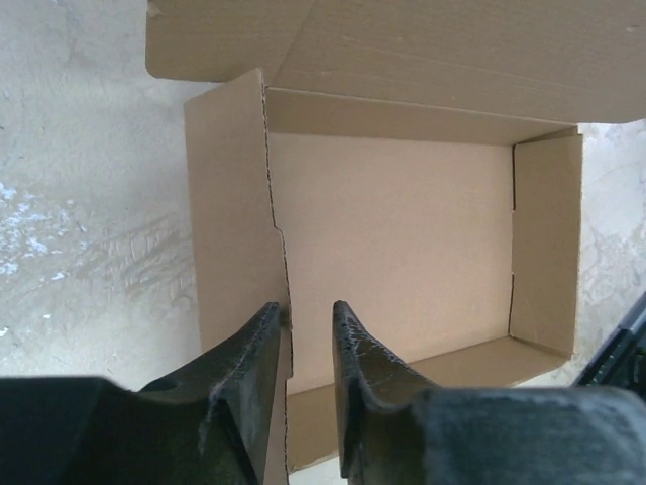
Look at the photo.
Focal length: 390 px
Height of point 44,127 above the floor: 0 in.
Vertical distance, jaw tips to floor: 5 in.
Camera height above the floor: 10 in.
